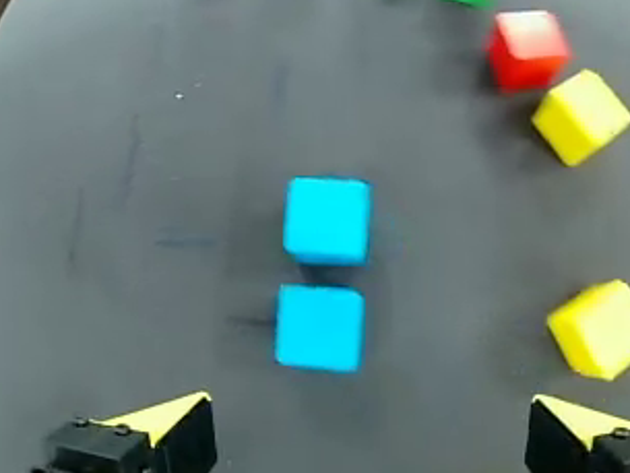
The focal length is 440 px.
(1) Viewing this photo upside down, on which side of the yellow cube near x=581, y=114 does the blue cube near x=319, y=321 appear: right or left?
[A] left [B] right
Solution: B
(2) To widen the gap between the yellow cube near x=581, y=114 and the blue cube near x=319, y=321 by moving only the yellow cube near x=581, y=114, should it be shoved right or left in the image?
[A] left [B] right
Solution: B
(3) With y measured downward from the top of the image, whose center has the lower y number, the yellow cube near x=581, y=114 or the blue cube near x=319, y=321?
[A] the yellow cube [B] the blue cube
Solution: A
